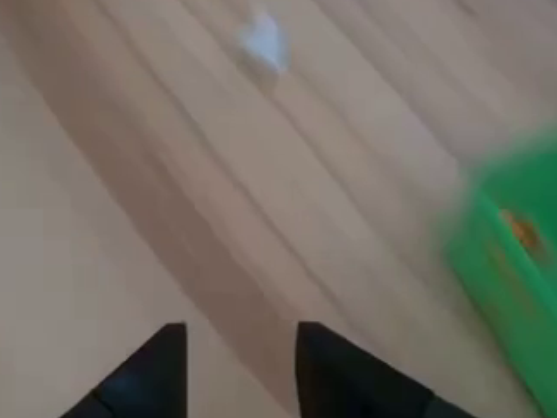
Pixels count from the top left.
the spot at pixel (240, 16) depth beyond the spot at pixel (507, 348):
4.2 centimetres
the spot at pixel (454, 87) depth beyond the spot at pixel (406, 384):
21.9 centimetres
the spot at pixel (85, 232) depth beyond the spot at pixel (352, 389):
15.5 centimetres
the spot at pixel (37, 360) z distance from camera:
20.9 centimetres
